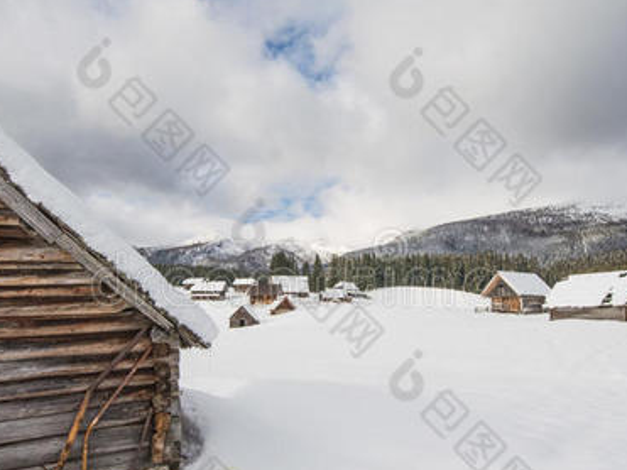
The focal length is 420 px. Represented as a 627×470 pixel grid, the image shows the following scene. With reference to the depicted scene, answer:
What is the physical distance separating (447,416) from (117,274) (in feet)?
29.5

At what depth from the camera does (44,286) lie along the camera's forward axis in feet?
18.5

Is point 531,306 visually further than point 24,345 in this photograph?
Yes

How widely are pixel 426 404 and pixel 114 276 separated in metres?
9.70

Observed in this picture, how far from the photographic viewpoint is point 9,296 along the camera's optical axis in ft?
17.9

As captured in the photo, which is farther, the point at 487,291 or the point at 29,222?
the point at 487,291

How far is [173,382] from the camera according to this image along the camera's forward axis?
245 inches

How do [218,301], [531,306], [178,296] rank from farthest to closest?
[218,301] > [531,306] > [178,296]

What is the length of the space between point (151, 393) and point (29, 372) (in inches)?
65.0

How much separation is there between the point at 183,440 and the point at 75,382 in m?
2.55

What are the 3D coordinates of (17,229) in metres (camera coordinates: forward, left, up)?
(5.55, 3.98, 0.06)

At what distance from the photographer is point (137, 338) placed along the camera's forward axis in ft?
19.7

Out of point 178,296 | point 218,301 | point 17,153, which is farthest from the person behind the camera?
point 218,301

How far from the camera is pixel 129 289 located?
573 cm

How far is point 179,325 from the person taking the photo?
19.4ft

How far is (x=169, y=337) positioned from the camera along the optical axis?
612cm

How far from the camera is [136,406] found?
6.08 metres

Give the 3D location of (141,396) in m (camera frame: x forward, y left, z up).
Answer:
(6.13, 2.63, -2.47)

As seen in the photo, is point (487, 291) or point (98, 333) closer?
point (98, 333)

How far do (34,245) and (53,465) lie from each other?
3050mm

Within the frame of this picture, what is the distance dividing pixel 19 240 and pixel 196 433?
4.69 metres

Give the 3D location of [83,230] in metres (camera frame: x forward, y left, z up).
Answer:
(5.40, 3.00, 0.03)

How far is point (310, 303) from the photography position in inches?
2703
